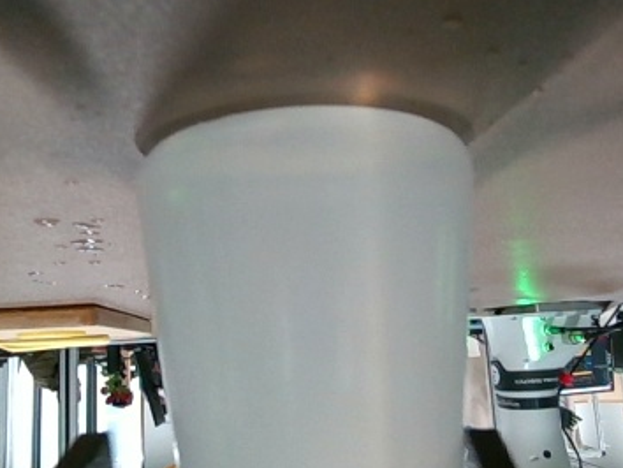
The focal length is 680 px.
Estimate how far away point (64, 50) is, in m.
0.091
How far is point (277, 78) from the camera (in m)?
0.106
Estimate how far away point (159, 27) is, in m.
0.087
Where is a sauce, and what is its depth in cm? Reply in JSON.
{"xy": [307, 336], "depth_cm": 11.8}
